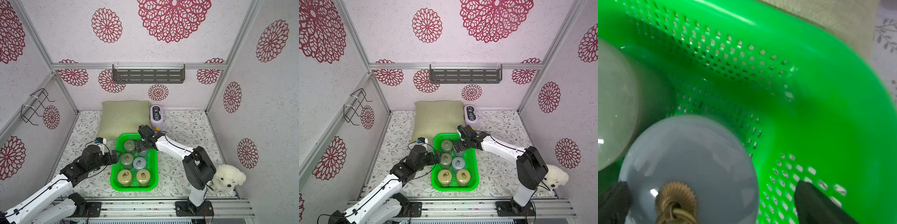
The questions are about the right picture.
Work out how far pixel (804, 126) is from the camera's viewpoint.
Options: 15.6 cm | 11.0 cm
15.6 cm
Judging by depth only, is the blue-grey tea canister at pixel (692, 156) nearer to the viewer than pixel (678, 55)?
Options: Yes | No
Yes
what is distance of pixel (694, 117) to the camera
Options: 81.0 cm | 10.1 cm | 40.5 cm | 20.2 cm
10.1 cm
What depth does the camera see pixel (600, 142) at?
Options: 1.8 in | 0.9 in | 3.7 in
3.7 in
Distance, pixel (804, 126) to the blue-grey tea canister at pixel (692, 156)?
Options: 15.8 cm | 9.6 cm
9.6 cm
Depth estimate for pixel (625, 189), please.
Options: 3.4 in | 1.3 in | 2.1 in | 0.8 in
3.4 in
